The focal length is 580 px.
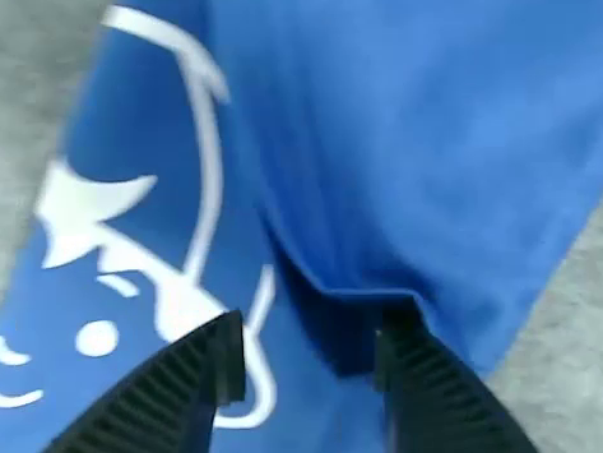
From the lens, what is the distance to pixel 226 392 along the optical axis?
0.121 meters

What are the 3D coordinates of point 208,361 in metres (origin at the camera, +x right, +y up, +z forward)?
(-0.018, -0.027, 0.114)

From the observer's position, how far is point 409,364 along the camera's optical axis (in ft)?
0.364

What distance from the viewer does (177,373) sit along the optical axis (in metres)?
0.108

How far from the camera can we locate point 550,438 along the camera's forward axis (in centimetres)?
15.1

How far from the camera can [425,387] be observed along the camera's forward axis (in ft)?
0.341

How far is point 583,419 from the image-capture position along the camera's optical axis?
5.85 inches

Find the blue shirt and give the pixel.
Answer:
(446, 114)

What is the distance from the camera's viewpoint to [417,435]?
0.301 ft

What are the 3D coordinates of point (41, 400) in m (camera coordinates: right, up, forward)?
(-0.069, -0.046, 0.152)

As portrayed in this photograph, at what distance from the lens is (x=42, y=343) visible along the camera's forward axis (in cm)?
14.6
